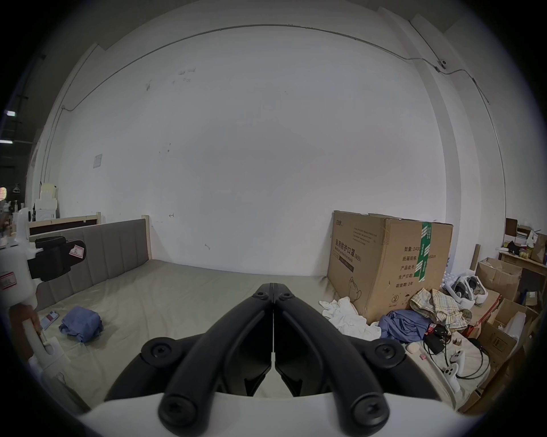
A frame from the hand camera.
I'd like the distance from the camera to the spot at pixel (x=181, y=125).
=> Estimated at 108.9 centimeters.
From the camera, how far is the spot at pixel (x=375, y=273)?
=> It's about 54.2 centimeters away.
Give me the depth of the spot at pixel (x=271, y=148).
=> Its depth is about 109.5 centimeters.
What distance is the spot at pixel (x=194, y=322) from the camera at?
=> Estimated at 54.1 centimeters.
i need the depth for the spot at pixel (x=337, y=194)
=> Somewhere near 111.2 centimeters.
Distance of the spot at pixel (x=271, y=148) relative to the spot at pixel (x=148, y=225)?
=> My estimate is 121.4 centimeters.
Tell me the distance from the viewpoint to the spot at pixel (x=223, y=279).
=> That's 100.2 centimeters.
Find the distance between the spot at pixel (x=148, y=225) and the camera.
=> Estimated at 114.2 centimeters.
